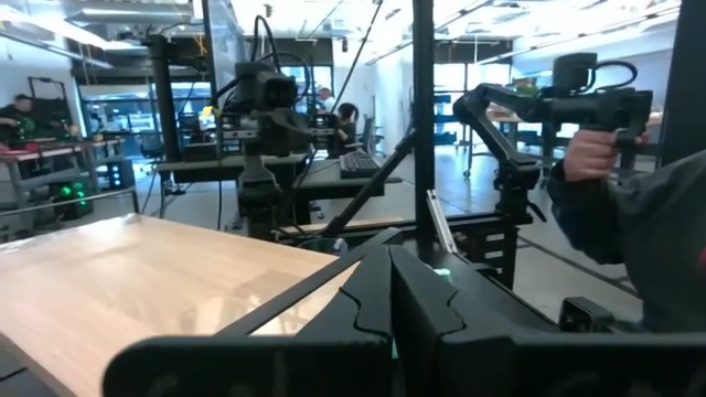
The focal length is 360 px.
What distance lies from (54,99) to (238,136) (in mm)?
5578

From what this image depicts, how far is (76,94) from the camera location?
4728 millimetres

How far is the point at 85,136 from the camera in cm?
479.3

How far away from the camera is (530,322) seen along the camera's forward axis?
0.468 meters

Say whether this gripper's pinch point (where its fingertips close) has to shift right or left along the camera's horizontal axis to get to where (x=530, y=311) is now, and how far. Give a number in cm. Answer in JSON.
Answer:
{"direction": "right", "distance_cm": 23.4}

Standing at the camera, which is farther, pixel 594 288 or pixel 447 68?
pixel 447 68

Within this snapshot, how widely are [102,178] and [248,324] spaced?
237.50 inches

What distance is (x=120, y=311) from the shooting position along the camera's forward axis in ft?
0.849

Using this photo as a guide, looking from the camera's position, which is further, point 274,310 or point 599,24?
point 599,24

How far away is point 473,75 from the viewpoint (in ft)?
16.862

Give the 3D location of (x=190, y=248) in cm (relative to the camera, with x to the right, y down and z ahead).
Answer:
(-17.6, 4.9, 37.8)

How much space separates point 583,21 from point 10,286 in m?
6.142

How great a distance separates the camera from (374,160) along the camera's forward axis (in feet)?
4.806

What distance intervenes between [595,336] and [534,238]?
4064 millimetres

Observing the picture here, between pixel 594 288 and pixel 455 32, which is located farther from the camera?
pixel 455 32

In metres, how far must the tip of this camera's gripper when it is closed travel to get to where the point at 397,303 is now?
0.025

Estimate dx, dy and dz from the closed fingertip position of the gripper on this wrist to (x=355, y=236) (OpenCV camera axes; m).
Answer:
(-0.011, 0.060, 0.712)

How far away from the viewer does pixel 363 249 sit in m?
0.248

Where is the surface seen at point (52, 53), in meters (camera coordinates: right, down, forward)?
(-3.886, -1.903, 4.522)

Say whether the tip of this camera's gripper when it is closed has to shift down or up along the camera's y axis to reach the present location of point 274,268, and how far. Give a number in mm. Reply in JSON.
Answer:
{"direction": "down", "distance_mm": 40}

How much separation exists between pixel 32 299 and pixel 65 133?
567.8 cm

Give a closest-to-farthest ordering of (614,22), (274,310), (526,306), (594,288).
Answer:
(274,310) < (526,306) < (594,288) < (614,22)

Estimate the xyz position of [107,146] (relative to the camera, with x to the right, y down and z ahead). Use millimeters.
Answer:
(-3478, -784, 4949)

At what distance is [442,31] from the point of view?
5.068m

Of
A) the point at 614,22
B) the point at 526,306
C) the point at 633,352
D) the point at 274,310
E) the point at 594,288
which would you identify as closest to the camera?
the point at 633,352

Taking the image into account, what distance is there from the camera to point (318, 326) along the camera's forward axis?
0.197 ft

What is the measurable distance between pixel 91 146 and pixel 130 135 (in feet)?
1.653
